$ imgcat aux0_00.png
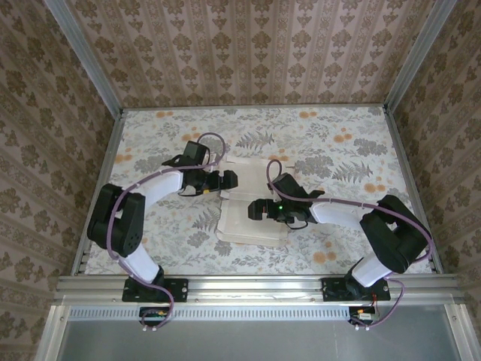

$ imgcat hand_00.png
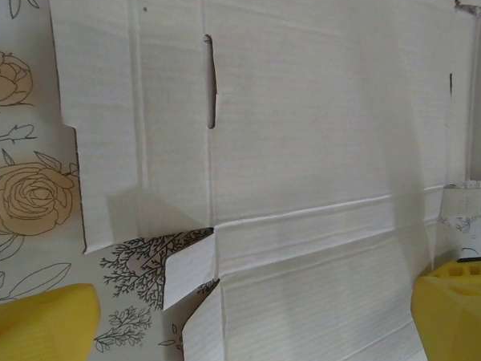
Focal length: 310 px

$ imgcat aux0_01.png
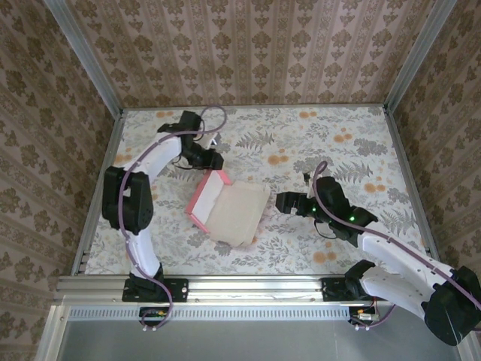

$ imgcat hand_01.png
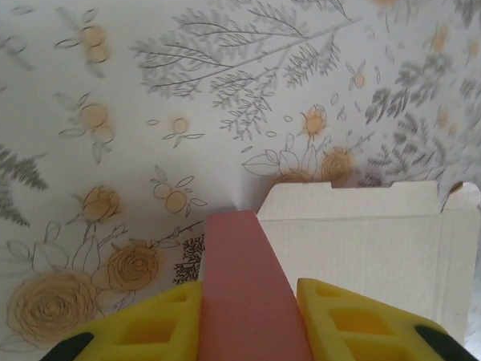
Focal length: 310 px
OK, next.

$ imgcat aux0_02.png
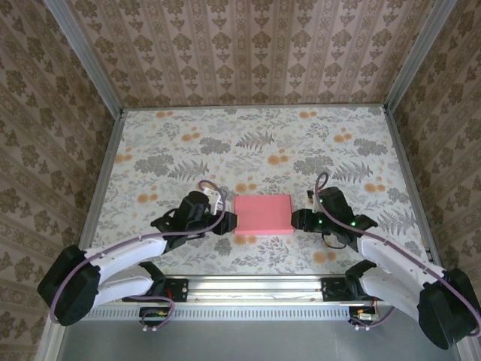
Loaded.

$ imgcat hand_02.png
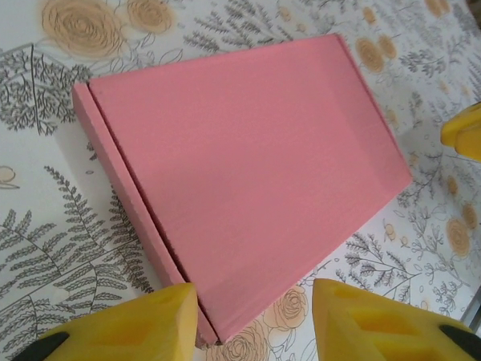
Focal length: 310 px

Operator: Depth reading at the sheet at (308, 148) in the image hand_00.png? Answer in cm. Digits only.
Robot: 16.9
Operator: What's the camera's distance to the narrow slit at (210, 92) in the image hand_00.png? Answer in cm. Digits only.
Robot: 13.9
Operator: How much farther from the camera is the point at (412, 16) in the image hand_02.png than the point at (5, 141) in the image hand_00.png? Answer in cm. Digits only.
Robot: 27.9
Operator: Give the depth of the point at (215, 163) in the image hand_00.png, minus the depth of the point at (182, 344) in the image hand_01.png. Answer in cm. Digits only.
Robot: 8.3
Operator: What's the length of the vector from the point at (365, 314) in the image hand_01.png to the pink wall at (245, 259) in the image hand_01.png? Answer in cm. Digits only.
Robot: 5.1
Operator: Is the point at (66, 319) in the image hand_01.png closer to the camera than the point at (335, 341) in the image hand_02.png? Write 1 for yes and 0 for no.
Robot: 0
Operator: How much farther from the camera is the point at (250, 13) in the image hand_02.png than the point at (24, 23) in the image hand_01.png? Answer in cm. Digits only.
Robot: 10.2
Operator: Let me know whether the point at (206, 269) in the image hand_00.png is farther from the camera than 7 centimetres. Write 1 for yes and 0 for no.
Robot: 1
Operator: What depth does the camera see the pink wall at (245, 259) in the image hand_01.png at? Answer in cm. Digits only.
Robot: 11.4
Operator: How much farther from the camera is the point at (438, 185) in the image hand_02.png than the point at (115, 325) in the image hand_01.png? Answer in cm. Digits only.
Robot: 24.5
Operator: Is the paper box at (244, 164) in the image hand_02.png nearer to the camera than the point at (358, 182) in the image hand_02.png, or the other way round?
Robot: paper box at (244, 164) in the image hand_02.png
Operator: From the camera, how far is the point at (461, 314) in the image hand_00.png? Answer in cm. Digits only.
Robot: 7.1
